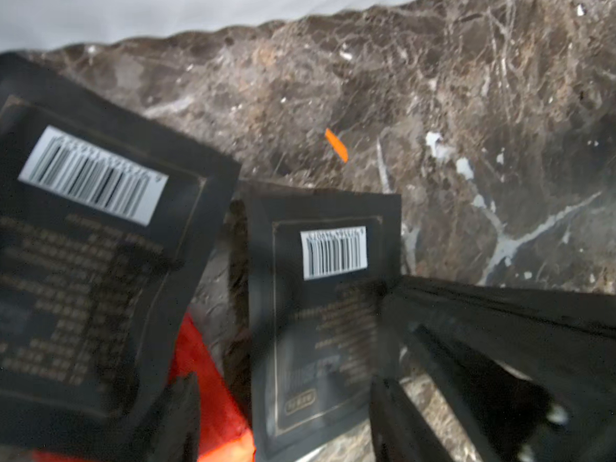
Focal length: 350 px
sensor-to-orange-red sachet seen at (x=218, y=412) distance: 0.117 m.
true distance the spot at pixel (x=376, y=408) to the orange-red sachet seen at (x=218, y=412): 0.052 m.
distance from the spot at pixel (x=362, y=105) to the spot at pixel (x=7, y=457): 0.163 m.
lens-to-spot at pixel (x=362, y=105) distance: 0.149 m.
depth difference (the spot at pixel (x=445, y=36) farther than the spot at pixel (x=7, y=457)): 0.062 m.
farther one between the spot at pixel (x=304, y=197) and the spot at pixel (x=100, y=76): The spot at pixel (x=304, y=197).
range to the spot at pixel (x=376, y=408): 0.096 m.
